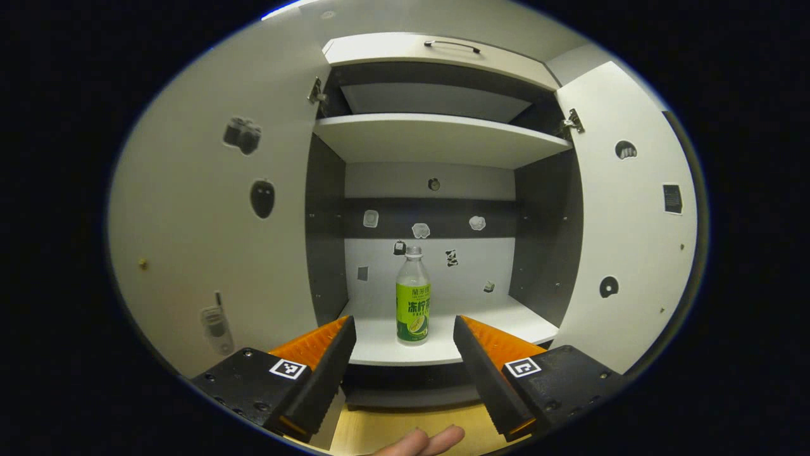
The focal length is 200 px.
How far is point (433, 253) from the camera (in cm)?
52.9
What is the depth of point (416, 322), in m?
0.321
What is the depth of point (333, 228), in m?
0.426
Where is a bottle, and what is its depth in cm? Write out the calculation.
Pixel: (413, 296)
Opposite edges: (396, 295), (430, 295)
Apparent span = 430 - 396 = 34 px
Actual span ≈ 5.7 cm
Distance from the camera = focal length · actual span / apparent span = 200 · 5.7 / 34 = 33.5 cm
